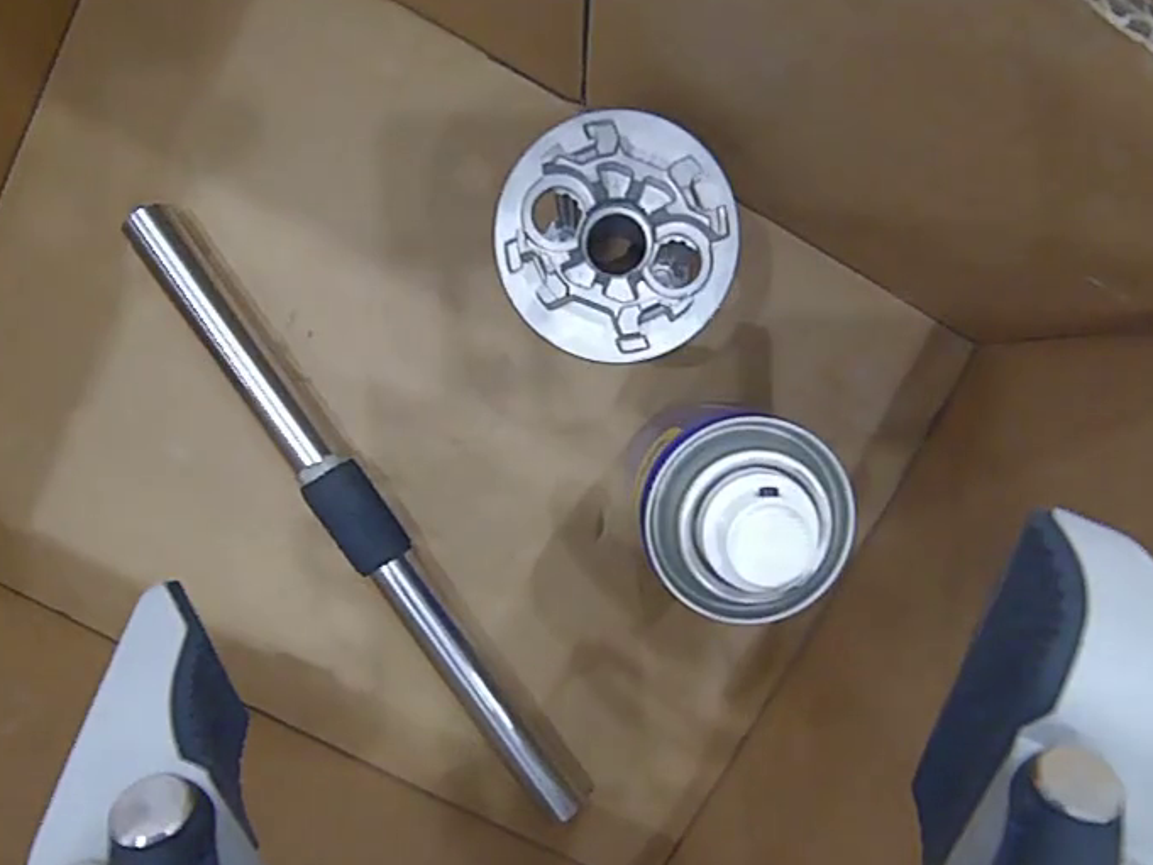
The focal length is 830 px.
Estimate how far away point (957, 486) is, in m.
0.232
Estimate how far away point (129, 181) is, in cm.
24.2
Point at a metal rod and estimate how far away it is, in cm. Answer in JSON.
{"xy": [159, 232], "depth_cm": 23.5}
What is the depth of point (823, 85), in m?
0.156
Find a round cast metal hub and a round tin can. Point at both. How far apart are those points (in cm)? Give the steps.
Round cast metal hub: at (620, 214), depth ≈ 20.0 cm
Round tin can: at (747, 506), depth ≈ 15.7 cm
Offset across the image ≈ 7.6 cm
Depth offset = 20.0 - 15.7 = 4.3 cm
Straight-line distance = √(offset across the image² + depth offset²) = √(7.6² + 4.3²) = 8.7 cm
